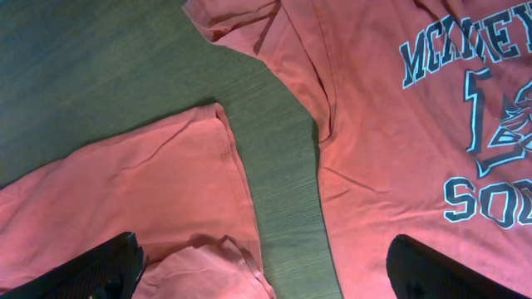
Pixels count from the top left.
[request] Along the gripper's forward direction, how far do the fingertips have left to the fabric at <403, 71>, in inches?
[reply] The axial distance from the jaws to the fabric at <403, 71> is 8.0 in.
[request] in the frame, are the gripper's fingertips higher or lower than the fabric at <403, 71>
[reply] In the frame, the gripper's fingertips appear lower than the fabric at <403, 71>.
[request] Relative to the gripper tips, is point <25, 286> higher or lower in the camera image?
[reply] Point <25, 286> is lower in the camera image.
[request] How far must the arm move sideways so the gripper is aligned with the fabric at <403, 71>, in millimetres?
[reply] I need to move sideways to line up with the fabric at <403, 71>, and the move is 137 mm right.
